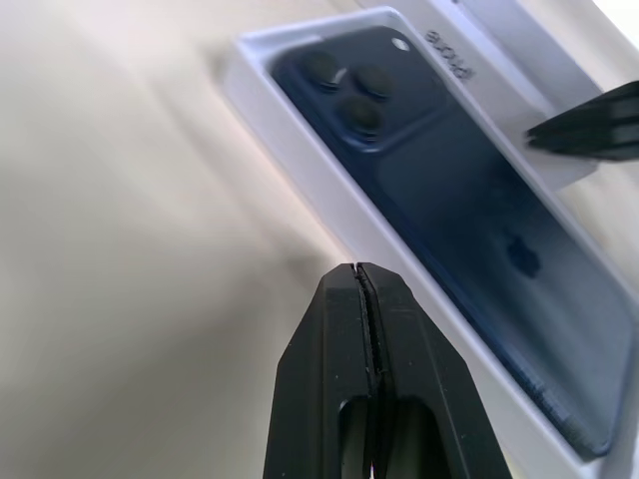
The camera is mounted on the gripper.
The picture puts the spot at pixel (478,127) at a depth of 14.9cm.
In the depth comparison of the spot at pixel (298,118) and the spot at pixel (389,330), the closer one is the spot at pixel (389,330).
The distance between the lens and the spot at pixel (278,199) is 12.3cm.
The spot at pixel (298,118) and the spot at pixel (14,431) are 9.5cm apart.
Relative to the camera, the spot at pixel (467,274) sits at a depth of 11.0cm.
